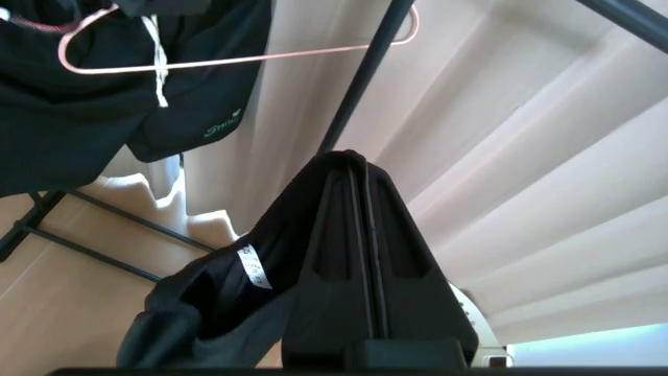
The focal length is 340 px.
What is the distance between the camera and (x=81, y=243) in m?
1.107

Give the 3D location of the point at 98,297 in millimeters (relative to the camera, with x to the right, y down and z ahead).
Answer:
(-736, 337, 1056)

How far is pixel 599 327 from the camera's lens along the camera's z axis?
3.310 ft

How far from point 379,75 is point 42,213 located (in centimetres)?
117.6

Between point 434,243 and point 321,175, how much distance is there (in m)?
0.874

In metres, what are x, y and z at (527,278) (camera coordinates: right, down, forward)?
(0.544, 0.250, 0.955)

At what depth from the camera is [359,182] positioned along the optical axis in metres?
0.113

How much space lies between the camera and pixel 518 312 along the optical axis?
1127 millimetres

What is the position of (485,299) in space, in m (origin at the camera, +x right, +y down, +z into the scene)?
(0.505, 0.365, 1.132)

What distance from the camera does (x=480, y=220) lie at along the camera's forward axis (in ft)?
2.625

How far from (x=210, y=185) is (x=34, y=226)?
57.7 cm

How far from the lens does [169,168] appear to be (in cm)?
113.2

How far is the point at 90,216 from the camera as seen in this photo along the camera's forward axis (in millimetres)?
1157

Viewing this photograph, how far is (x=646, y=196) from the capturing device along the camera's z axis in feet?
2.058

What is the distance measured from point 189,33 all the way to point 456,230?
28.42 inches

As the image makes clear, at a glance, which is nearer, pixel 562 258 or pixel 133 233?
pixel 562 258

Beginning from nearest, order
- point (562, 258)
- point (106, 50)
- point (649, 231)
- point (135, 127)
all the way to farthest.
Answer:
point (106, 50) → point (135, 127) → point (649, 231) → point (562, 258)

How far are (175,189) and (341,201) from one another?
1318 mm

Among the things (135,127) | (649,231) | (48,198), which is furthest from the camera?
(48,198)

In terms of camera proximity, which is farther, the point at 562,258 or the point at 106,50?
the point at 562,258

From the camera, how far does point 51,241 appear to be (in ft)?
3.553

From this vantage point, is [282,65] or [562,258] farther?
[562,258]

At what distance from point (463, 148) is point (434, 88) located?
13.0 centimetres
